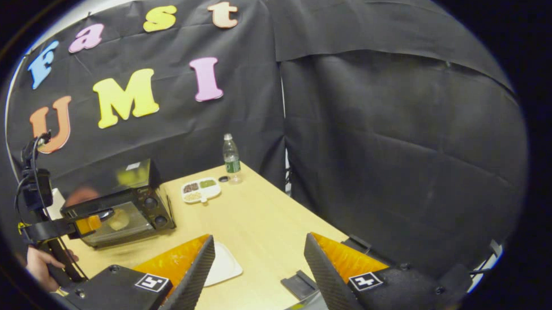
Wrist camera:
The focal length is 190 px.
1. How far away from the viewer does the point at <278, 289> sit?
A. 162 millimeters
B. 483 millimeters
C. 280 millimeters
C. 280 millimeters
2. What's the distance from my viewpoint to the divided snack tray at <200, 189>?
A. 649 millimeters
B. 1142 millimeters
A. 649 millimeters
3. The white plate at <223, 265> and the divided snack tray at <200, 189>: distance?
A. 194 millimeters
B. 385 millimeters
B. 385 millimeters
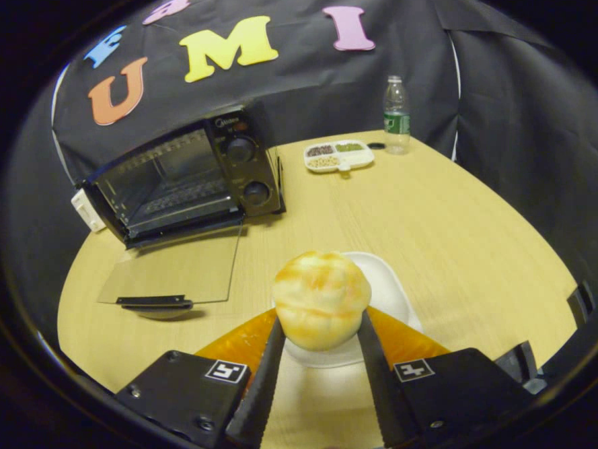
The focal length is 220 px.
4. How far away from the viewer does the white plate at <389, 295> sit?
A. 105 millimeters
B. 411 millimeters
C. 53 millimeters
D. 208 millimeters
D. 208 millimeters
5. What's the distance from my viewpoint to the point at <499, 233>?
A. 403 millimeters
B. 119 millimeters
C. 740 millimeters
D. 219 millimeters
D. 219 millimeters
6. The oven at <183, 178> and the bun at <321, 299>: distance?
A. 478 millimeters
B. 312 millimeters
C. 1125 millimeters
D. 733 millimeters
A. 478 millimeters
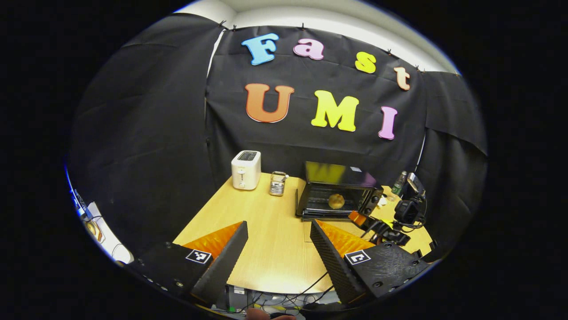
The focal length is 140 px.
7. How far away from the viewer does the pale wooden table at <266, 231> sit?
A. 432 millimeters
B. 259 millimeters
A. 432 millimeters
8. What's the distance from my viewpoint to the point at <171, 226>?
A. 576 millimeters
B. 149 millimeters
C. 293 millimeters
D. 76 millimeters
A. 576 millimeters
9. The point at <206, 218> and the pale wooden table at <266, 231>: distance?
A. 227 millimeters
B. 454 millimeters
A. 227 millimeters
